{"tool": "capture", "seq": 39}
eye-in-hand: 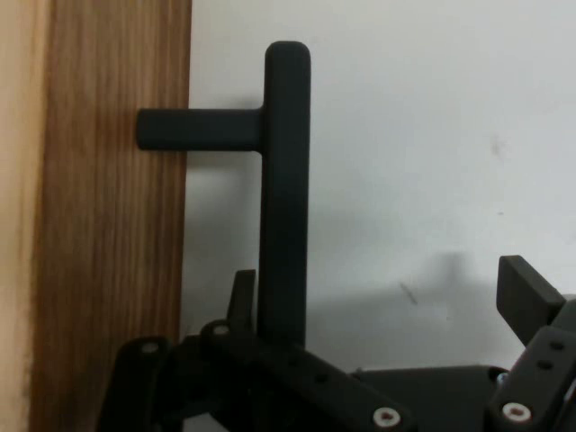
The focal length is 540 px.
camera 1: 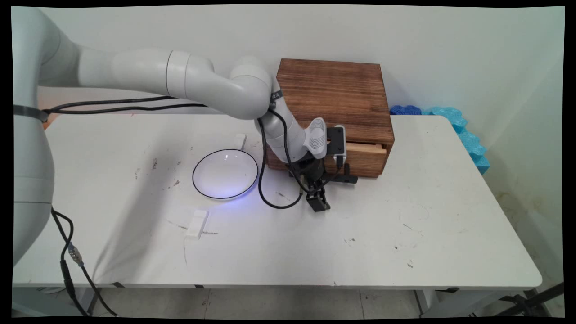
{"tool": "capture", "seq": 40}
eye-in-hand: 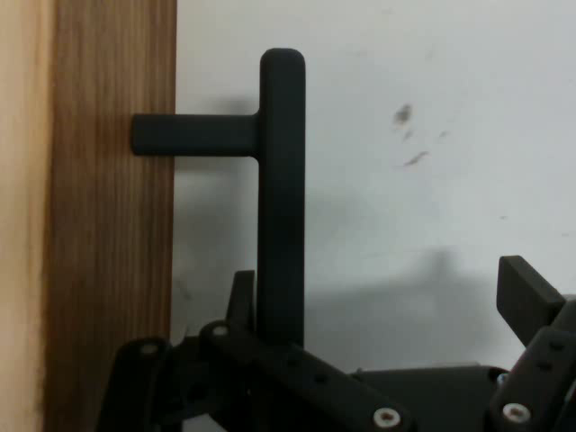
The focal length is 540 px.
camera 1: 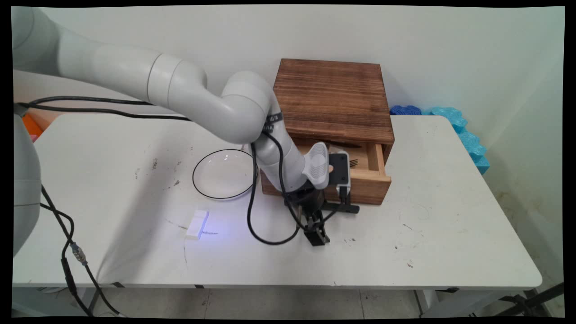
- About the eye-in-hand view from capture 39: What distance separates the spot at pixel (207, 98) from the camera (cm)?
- About 23.5 centimetres.
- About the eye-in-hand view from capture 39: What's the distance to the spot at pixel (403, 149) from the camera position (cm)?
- 22.6 centimetres from the camera.
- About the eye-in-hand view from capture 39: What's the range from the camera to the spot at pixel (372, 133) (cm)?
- Somewhere near 22.8 centimetres.
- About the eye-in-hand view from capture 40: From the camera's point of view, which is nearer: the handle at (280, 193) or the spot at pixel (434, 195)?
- The handle at (280, 193) is in front.
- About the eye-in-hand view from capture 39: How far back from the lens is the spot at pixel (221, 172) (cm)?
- About 23.1 centimetres from the camera.
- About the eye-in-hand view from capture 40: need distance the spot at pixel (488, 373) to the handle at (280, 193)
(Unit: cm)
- Estimated: 7.1 centimetres.
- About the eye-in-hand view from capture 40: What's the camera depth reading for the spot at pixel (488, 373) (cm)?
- Roughly 11.5 centimetres.
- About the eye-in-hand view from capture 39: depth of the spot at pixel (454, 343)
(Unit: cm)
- Around 21.5 centimetres.
